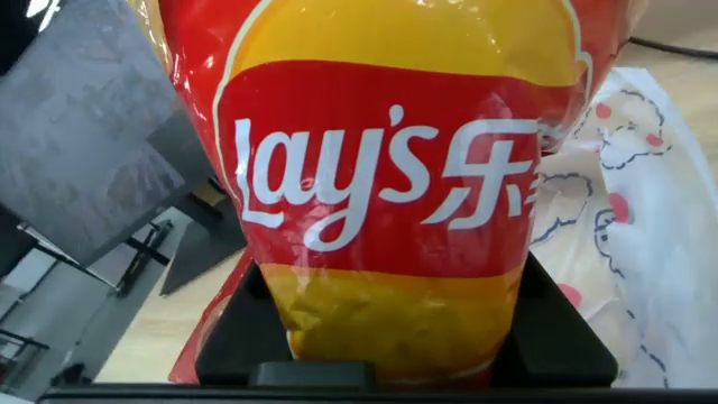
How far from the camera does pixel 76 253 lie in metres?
0.666

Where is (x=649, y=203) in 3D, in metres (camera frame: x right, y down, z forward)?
(0.149, -0.001, 0.187)

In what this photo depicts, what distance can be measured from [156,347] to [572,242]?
57.6 cm

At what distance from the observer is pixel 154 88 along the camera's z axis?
1.654 feet

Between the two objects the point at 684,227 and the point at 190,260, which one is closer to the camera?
the point at 684,227

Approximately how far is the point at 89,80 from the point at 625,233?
63.0 cm

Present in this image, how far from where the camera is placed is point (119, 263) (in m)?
1.009

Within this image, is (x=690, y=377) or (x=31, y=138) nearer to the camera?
(x=690, y=377)

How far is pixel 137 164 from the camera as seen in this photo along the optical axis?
0.565m

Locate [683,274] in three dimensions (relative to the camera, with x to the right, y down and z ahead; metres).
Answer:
(0.148, 0.031, 0.166)

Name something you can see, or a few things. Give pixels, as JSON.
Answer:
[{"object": "chip bag", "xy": [386, 192]}]

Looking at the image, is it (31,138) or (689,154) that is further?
(31,138)

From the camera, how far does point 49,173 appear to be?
1.921 feet

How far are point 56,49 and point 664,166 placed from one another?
664 mm

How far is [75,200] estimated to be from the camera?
607 millimetres

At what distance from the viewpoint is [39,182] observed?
0.597 metres

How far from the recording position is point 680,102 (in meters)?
0.269

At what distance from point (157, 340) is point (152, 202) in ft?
0.713
